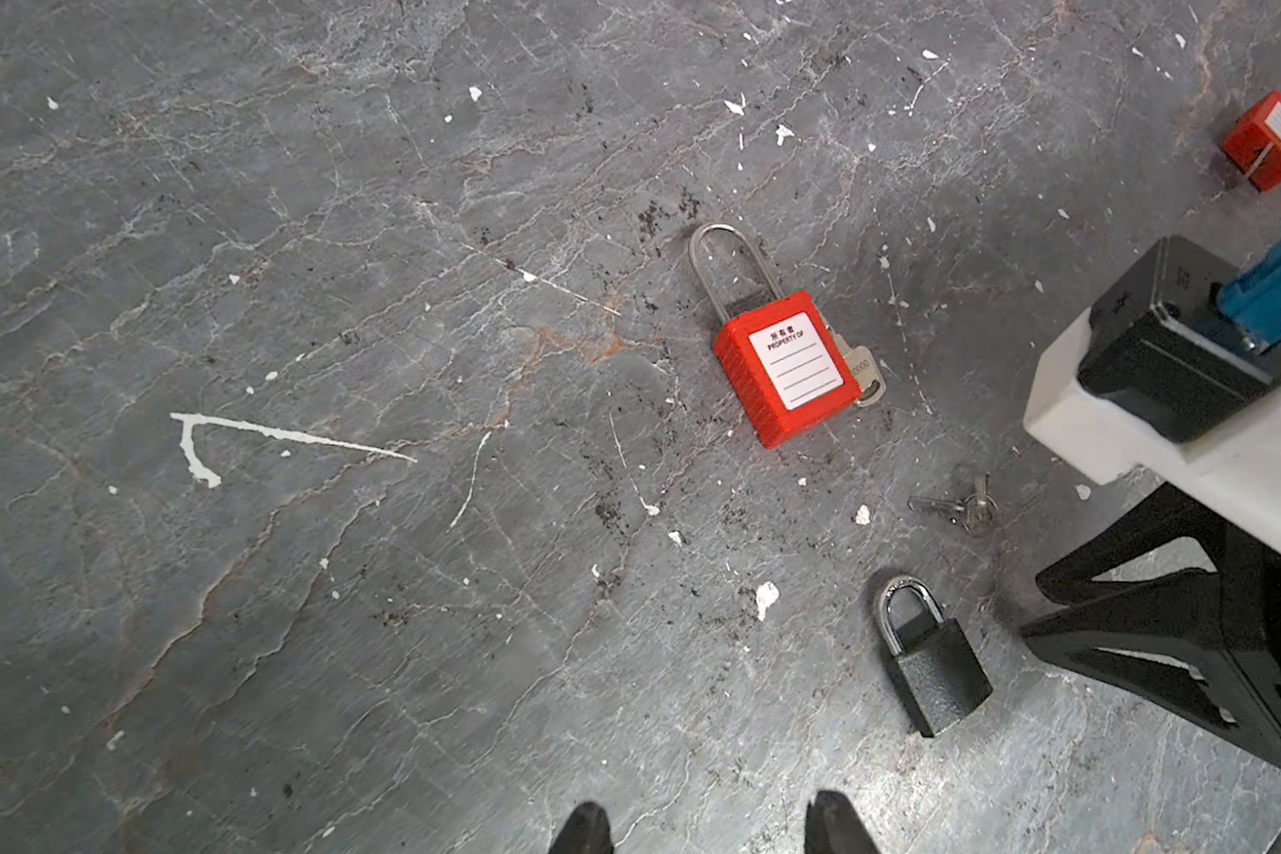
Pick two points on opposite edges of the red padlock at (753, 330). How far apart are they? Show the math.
True size ≈ 4.2 cm
Opposite edges: (714, 352), (812, 300)
Size in the image = √((812 - 714)² + (352 - 300)²) = 111 px
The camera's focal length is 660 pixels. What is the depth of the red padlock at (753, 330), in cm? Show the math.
Depth = focal length × true size / size in the image = 660 × 4.2 / 111 = 25.0 cm
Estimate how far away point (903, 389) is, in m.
0.280
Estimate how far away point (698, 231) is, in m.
0.259
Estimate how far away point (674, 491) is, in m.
0.238
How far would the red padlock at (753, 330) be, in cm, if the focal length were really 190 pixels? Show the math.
Depth = focal length × true size / size in the image = 190 × 4.2 / 111 = 7.2 cm
